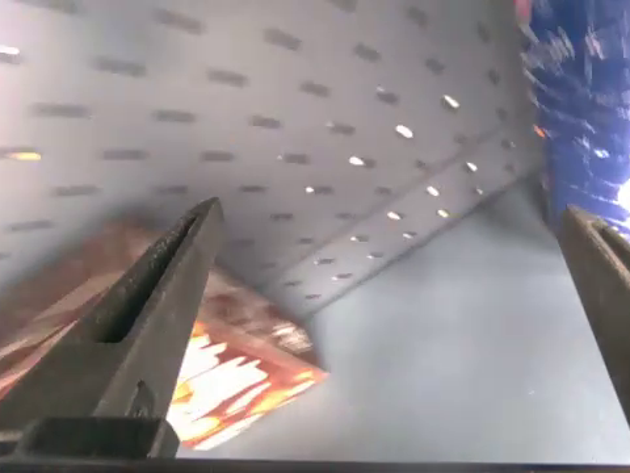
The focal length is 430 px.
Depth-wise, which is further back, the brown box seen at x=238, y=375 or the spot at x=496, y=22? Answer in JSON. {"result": "brown box seen at x=238, y=375"}
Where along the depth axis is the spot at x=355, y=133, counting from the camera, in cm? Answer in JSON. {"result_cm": 19.7}
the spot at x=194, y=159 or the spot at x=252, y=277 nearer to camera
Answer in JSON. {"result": "spot at x=194, y=159"}
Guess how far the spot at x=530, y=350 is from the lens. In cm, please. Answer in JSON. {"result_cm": 22.9}
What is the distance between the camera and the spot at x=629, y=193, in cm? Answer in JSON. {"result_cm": 15.9}
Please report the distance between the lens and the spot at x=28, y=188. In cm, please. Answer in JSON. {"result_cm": 16.7}
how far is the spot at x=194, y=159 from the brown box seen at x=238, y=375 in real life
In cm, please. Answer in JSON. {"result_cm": 10.9}
